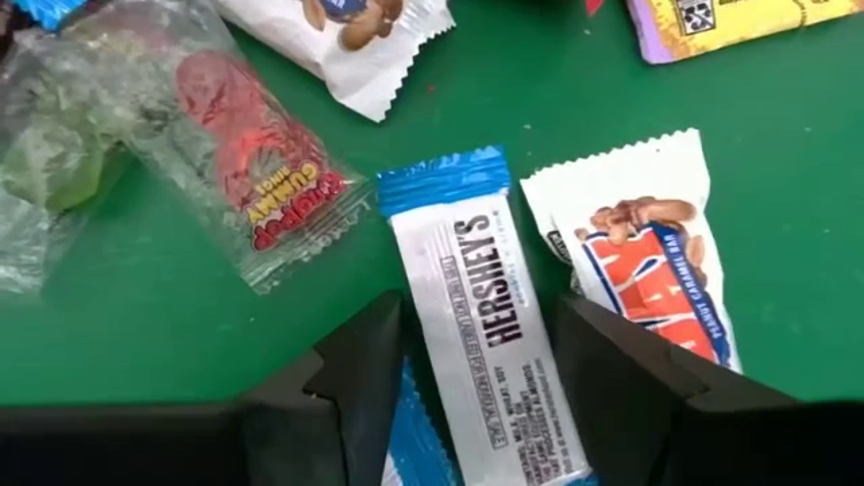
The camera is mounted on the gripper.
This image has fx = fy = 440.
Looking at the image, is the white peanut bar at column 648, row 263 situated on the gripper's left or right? right
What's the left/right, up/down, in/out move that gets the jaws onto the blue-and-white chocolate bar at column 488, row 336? right by 0.1 inches; down by 0.0 inches; back by 0.3 inches
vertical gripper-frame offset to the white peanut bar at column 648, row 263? up by 0.6 inches
